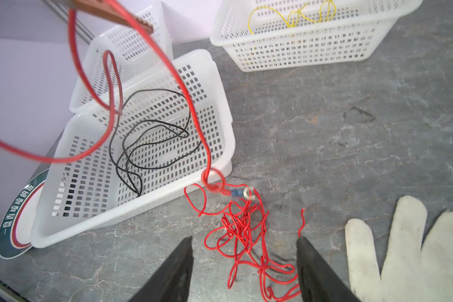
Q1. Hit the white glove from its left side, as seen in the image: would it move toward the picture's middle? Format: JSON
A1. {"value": "no"}

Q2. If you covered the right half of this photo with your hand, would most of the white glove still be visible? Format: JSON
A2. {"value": "no"}

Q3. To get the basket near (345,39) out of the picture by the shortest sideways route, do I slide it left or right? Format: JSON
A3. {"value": "right"}

